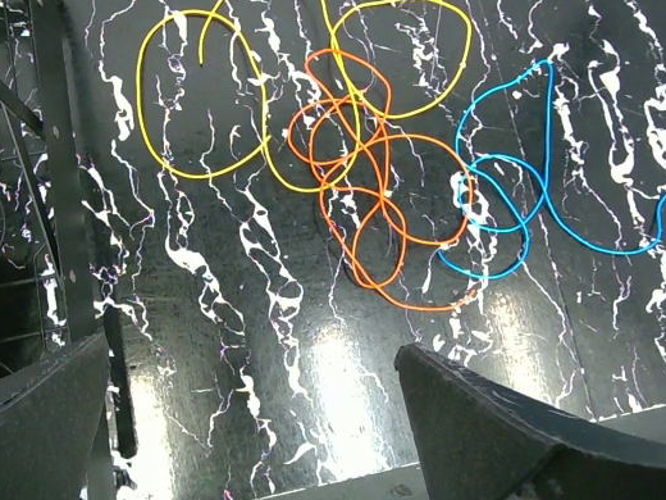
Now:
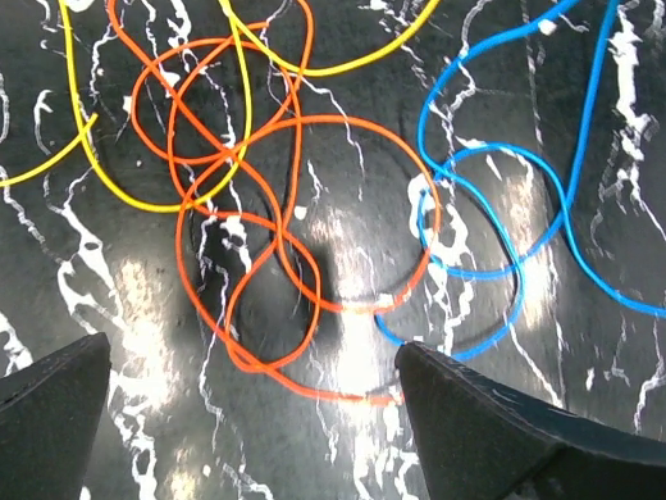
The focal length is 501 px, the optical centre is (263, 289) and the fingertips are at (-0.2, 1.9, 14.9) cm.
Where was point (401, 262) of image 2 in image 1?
[451, 222]
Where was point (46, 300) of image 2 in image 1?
[231, 246]
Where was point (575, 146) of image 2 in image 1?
[544, 157]
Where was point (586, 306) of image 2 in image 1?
[568, 250]
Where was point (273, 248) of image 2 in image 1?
[373, 213]
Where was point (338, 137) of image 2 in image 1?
[407, 151]
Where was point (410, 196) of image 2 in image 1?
[452, 185]
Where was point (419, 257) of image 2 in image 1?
[461, 219]
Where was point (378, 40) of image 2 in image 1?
[425, 101]
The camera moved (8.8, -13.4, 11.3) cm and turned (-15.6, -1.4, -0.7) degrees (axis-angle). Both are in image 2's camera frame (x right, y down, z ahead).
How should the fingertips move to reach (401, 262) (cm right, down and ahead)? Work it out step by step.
Same point in image 1: (451, 222)
Lens distortion: small
Corrected for the turn = (451, 222) rotated by (15.6, 1.4, 0.7) degrees = (482, 75)
Parallax in y = 75 - 262 = -187 px
Pixels from centre = 75 - 289 = -214 px
Depth = (focal length × move down - pixels from centre × move ahead) / parallax = (501 × (-13.4) - (-214) × 11.3) / (-187) = (-6713.4 - (-2418.2)) / (-187) = -4295.2 / (-187) = 23.0 cm
Right of the camera = (x - centre x) × depth / focal length = (401 - 263) × 23.0 / 501 = 6.3 cm
Down from the camera = (y - centre y) × depth / focal length = (262 - 289) × 23.0 / 501 = -1.2 cm
Offset = (right, down, depth) - fingertips = (6.3, -1.2, 23.0) - (-0.2, 1.9, 14.9) = (6.5, -3.1, 8.1) cm
Would closing now pinch that exact spot? no
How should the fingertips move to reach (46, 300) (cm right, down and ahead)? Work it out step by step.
Same point in image 1: (231, 246)
Lens distortion: small
Corrected for the turn = (231, 246) rotated by (15.6, 1.4, 0.7) degrees = (243, 101)
Parallax in y = 101 - 300 = -199 px
Pixels from centre = 101 - 289 = -188 px
Depth = (focal length × move down - pixels from centre × move ahead) / parallax = (501 × (-13.4) - (-188) × 11.3) / (-199) = (-6713.4 - (-2124.4)) / (-199) = -4589 / (-199) = 23.1 cm
Right of the camera = (x - centre x) × depth / focal length = (46 - 263) × 23.1 / 501 = -10.0 cm
Down from the camera = (y - centre y) × depth / focal length = (300 - 289) × 23.1 / 501 = 0.5 cm
Offset = (right, down, depth) - fingertips = (-10.0, 0.5, 23.1) - (-0.2, 1.9, 14.9) = (-9.8, -1.4, 8.2) cm
Would closing now pinch that exact spot? no
